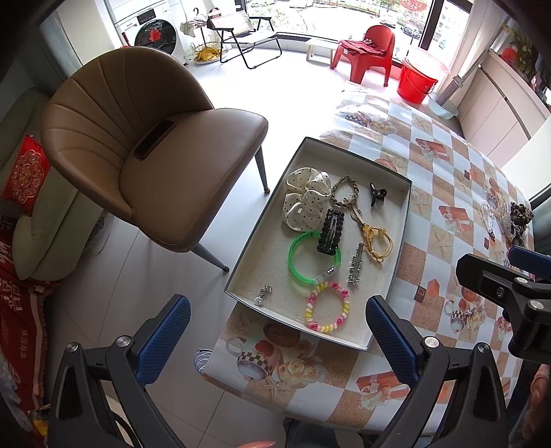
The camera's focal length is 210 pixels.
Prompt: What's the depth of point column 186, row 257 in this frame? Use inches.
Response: 36.0

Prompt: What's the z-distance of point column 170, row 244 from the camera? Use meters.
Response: 0.466

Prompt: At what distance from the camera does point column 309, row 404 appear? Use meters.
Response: 0.232

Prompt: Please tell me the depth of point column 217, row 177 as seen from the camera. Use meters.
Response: 0.514

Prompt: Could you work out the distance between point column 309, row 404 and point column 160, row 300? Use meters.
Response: 0.860

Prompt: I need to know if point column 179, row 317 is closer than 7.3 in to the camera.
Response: yes

